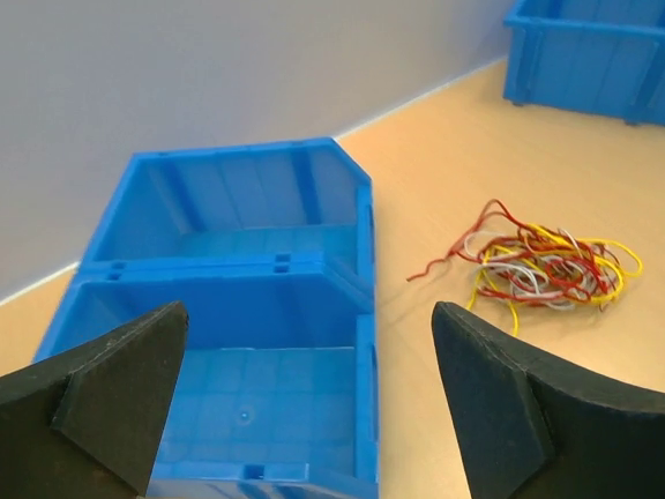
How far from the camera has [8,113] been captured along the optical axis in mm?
399

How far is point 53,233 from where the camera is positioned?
49.0 centimetres

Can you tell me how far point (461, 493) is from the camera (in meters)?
0.322

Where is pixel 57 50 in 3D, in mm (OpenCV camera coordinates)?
(-239, -173, 389)

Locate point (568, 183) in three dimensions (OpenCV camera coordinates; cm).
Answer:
(26.3, -7.4, 50.6)

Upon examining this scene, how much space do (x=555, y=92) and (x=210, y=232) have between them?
0.464 metres

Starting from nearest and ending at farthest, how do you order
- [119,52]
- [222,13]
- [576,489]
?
[576,489], [119,52], [222,13]

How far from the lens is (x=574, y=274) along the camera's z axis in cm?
39.2

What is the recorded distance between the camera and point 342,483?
0.257m

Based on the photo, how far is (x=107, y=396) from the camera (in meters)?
0.096

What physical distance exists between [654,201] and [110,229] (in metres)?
0.538

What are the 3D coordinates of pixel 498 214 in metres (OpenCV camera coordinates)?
(0.178, -0.038, 0.489)

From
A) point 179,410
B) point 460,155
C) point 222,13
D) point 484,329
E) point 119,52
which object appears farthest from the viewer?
point 460,155

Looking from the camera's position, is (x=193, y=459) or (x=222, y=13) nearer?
(x=193, y=459)

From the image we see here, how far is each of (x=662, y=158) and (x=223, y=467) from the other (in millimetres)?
554

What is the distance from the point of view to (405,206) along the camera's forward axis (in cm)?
51.4

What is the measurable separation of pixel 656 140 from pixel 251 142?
0.479 meters

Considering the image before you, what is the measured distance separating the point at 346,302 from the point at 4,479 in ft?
0.968

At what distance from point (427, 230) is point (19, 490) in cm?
44.8

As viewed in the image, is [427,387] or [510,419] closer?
[510,419]

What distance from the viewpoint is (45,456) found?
0.075 m

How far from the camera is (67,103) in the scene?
419mm

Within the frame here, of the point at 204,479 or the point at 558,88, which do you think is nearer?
the point at 204,479
